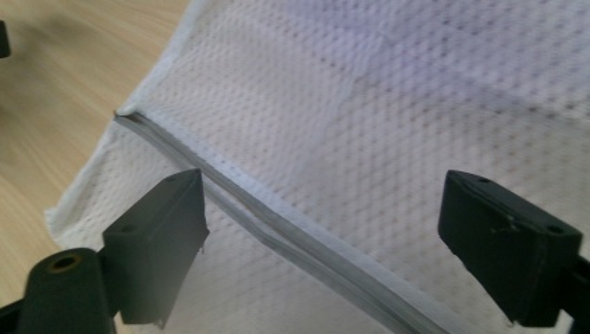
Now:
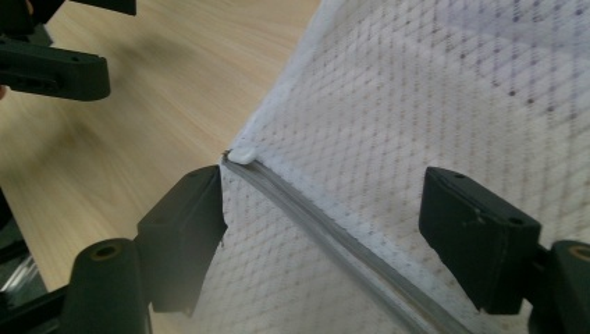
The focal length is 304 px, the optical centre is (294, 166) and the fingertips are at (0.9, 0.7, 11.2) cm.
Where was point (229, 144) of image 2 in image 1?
[121, 105]
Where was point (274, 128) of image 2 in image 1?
[159, 91]
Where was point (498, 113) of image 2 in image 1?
[324, 79]
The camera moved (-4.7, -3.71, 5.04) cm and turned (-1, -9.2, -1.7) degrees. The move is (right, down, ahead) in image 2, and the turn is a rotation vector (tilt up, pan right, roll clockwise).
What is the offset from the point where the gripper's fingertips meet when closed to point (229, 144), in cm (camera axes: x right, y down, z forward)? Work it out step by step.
Match in image 1: (121, 105)
Lens distortion: small
Without the rotation = (121, 105) rotated by (1, 9.2, 1.7) degrees = (182, 100)
Disparity in x = 182 - 229 = -47 px
Pixels from centre = 182 - 294 = -112 px
Depth = (focal length * move right - pixels from centre * move ahead) / disparity = (304 * (-4.7) - (-112) * 5.04) / (-47) = (-1428.8 - (-564.48)) / (-47) = -864.32 / (-47) = 18.4 cm
Right of the camera = (x - centre x) * depth / focal length = (229 - 294) * 18.4 / 304 = -3.9 cm
Down from the camera = (y - centre y) * depth / focal length = (144 - 166) * 18.4 / 304 = -1.3 cm
Offset = (right, down, depth) - fingertips = (-3.9, -1.3, 18.4) - (0.9, 0.7, 11.2) = (-4.8, -2.0, 7.2) cm
Is that point where the fingertips would close? no
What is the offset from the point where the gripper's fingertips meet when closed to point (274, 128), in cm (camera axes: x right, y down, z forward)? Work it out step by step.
Match in image 1: (159, 91)
Lens distortion: small
Without the rotation = (159, 91) rotated by (1, 9.2, 1.7) degrees = (216, 87)
Disparity in x = 216 - 274 = -58 px
Pixels from centre = 216 - 294 = -78 px
Depth = (focal length * move right - pixels from centre * move ahead) / disparity = (304 * (-4.7) - (-78) * 5.04) / (-58) = (-1428.8 - (-393.12)) / (-58) = -1035.68 / (-58) = 17.9 cm
Right of the camera = (x - centre x) * depth / focal length = (274 - 294) * 17.9 / 304 = -1.2 cm
Down from the camera = (y - centre y) * depth / focal length = (128 - 166) * 17.9 / 304 = -2.2 cm
Offset = (right, down, depth) - fingertips = (-1.2, -2.2, 17.9) - (0.9, 0.7, 11.2) = (-2.1, -2.9, 6.7) cm
Is that point where the fingertips would close? no
